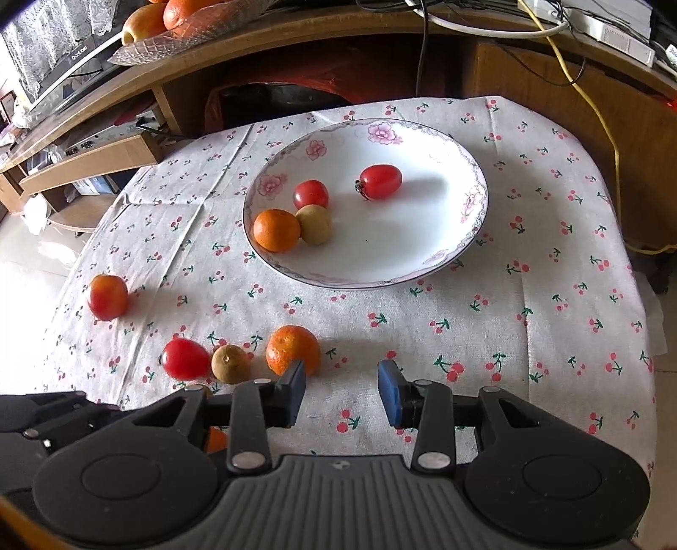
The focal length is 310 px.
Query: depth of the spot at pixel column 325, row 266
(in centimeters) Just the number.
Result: 21.8
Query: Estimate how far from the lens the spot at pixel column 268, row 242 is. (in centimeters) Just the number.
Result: 20.3
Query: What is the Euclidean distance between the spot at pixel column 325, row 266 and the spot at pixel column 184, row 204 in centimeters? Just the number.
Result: 20.2
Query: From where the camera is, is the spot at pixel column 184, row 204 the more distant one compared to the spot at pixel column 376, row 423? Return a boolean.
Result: True
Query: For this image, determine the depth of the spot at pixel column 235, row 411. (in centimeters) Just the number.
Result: 7.5
